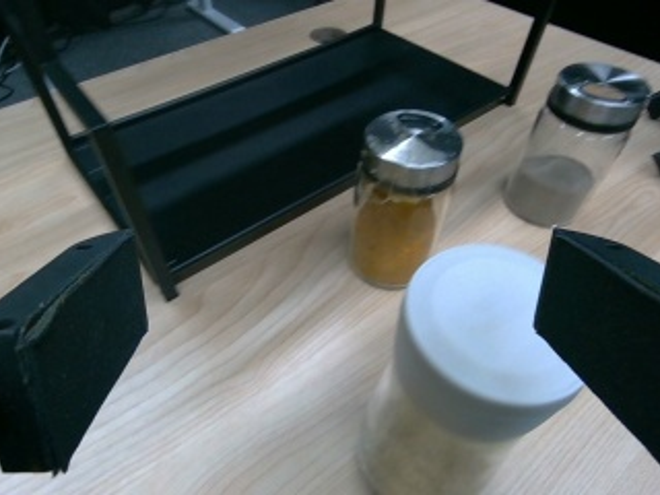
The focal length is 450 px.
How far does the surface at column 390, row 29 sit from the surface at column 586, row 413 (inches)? 20.1 inches
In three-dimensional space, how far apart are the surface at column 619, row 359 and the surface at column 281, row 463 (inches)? 7.5 inches
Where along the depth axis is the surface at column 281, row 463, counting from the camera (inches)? 9.0 inches
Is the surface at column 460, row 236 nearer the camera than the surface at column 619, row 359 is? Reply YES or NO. NO
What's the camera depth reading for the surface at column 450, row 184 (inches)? 10.0 inches
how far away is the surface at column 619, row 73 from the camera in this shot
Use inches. 11.8 inches
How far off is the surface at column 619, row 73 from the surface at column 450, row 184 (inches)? 6.0 inches
